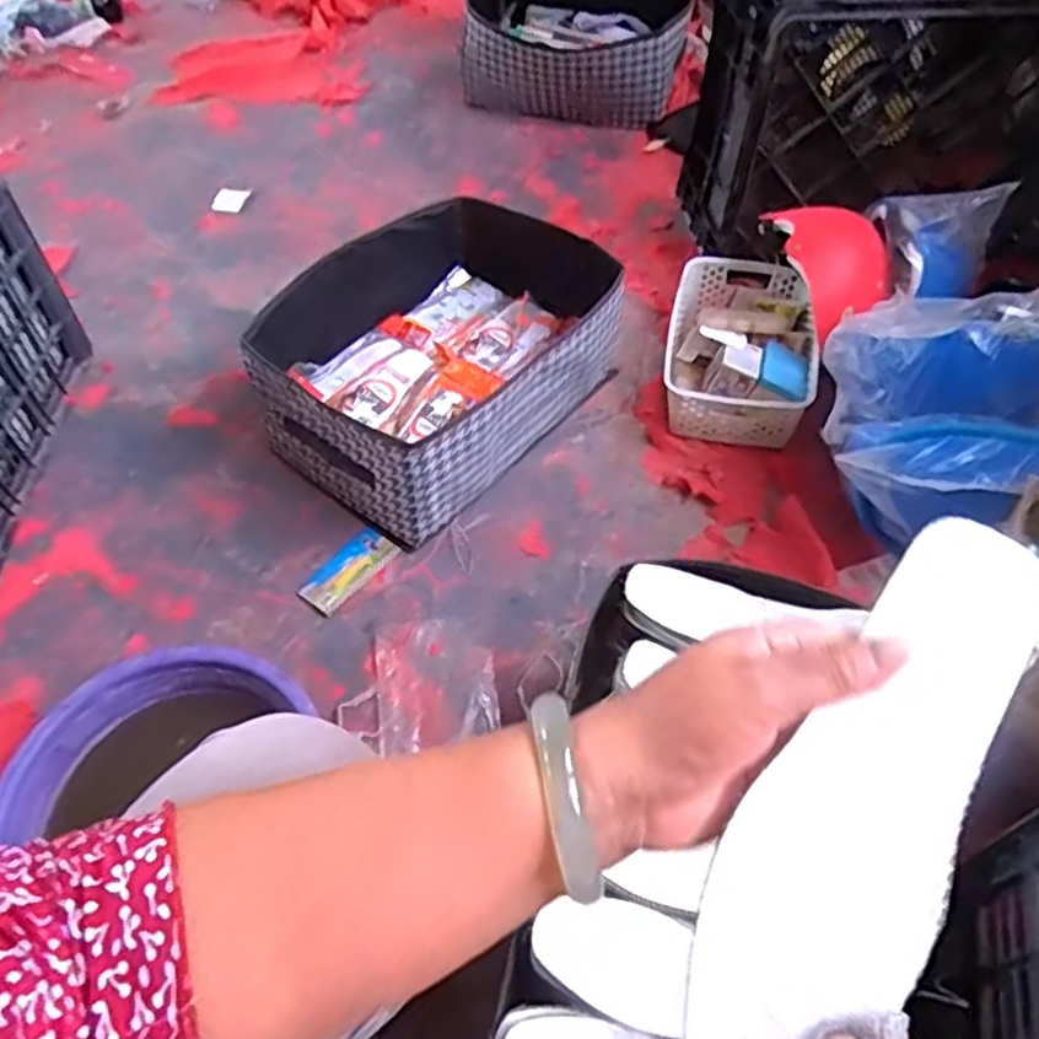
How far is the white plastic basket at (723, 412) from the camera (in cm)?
115.1
